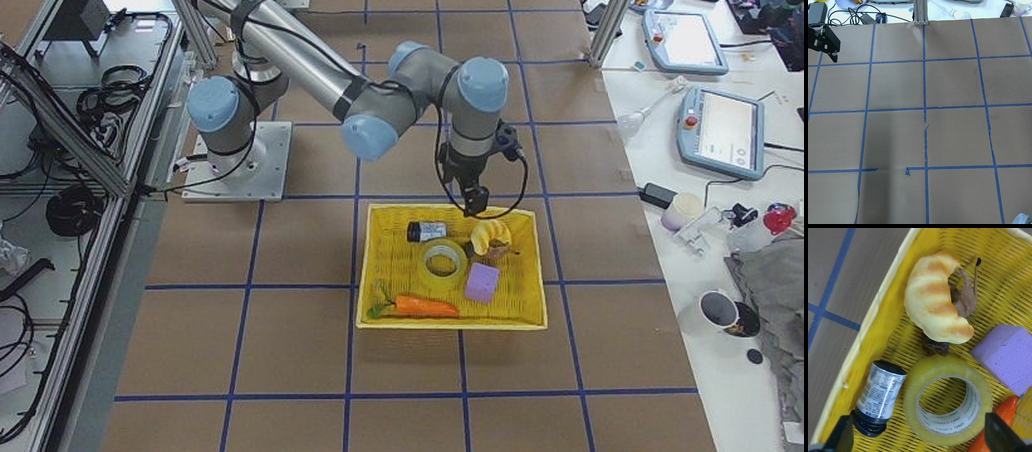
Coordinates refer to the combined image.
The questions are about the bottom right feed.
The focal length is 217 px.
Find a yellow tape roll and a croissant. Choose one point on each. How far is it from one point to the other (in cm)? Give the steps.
Yellow tape roll: at (914, 388), depth: about 26.7 cm
Croissant: at (935, 298), depth: about 22.9 cm
Offset across the image: about 10.6 cm
Depth offset = 26.7 - 22.9 = 3.8 cm
Distance = sqrt(offset across the image^2 + depth offset^2) = sqrt(10.6^2 + 3.8^2) = 11.3 cm
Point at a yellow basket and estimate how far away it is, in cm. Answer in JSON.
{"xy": [876, 316], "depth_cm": 24.1}
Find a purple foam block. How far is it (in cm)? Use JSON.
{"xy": [1010, 356], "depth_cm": 26.0}
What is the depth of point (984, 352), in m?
0.28
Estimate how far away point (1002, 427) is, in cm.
12.3
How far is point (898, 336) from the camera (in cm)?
30.4
